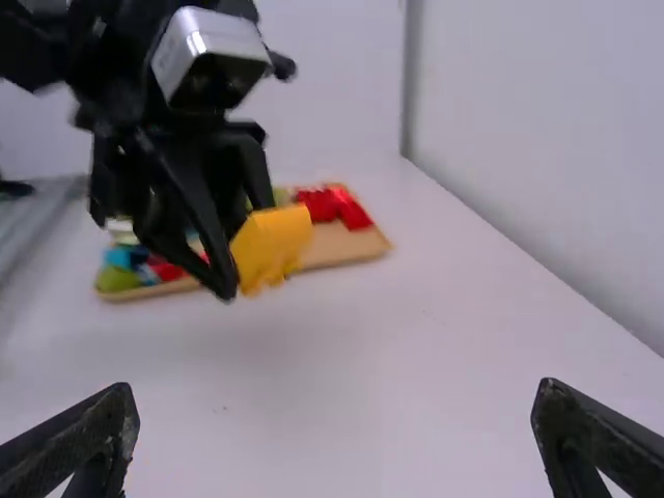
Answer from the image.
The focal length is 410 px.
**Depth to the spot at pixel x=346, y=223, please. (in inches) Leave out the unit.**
24.2

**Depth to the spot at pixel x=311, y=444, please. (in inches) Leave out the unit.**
12.5

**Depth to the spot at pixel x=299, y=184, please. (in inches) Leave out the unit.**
30.6

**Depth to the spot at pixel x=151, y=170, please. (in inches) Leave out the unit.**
8.2

